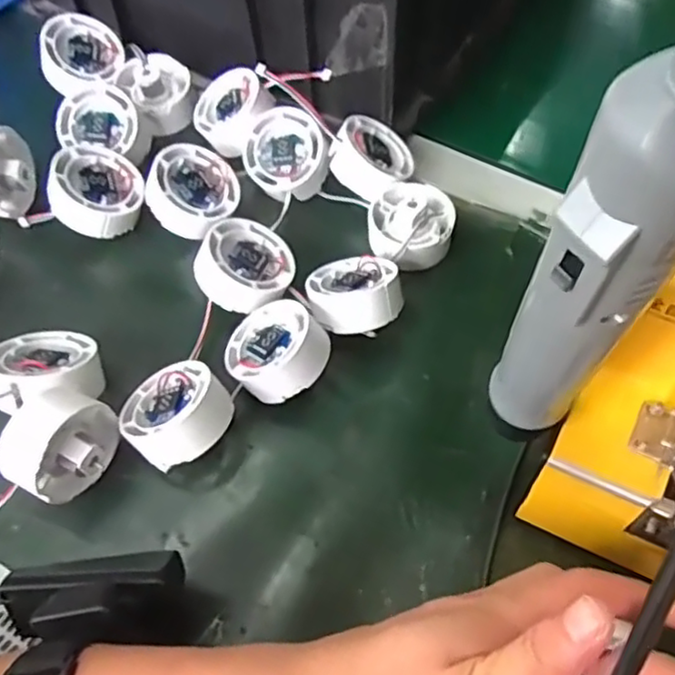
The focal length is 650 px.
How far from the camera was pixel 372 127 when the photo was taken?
0.462m

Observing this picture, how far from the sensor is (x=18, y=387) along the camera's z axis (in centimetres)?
34.4

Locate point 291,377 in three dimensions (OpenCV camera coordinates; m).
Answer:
(-0.024, 0.022, 0.350)

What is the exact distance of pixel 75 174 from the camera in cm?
44.2

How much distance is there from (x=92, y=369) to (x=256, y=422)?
3.63 inches

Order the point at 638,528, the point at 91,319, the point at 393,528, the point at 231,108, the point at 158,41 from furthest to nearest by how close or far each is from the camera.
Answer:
1. the point at 158,41
2. the point at 231,108
3. the point at 91,319
4. the point at 393,528
5. the point at 638,528

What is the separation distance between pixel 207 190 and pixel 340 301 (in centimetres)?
12.9

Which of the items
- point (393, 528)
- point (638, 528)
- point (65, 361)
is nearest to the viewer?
point (638, 528)

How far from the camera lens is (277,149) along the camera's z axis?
18.07 inches

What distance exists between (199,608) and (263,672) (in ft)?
0.281

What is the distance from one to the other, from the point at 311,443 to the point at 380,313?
0.083 m

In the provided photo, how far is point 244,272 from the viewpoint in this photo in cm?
39.3

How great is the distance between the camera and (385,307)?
37.3 cm

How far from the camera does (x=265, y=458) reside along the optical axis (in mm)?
358

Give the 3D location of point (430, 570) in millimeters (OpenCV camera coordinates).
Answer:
(47, 118, 316)

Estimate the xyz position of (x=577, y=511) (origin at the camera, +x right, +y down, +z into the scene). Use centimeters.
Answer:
(11.5, 8.3, 29.7)

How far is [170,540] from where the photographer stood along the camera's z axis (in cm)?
33.2

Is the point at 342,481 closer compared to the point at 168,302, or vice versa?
the point at 342,481

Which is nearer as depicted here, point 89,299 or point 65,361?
point 65,361

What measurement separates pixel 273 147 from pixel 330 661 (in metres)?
0.342

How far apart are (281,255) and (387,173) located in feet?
0.302

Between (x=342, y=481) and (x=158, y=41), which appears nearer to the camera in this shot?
(x=342, y=481)

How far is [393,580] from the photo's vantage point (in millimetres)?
311
